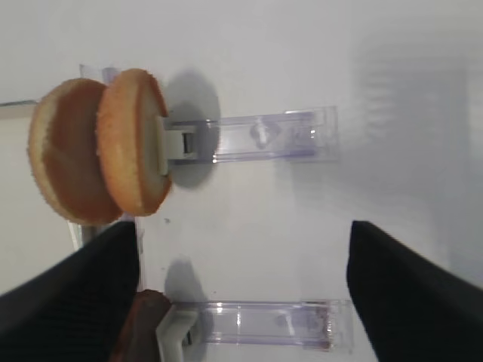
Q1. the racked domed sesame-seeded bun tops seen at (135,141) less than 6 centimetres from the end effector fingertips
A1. nope

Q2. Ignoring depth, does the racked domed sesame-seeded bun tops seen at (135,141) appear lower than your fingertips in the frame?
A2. nope

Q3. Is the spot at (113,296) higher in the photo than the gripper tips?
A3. nope

